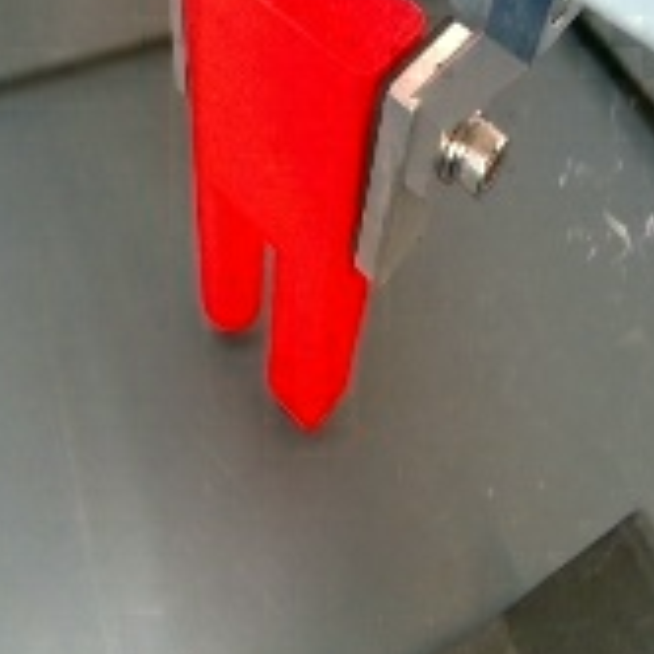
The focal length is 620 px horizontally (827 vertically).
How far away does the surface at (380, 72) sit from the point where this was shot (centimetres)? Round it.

around 11 centimetres

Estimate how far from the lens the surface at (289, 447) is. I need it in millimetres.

around 194 millimetres

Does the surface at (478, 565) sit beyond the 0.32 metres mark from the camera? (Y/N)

N

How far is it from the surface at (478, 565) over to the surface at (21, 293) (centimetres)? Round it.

around 16 centimetres

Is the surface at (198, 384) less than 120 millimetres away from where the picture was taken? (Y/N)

N

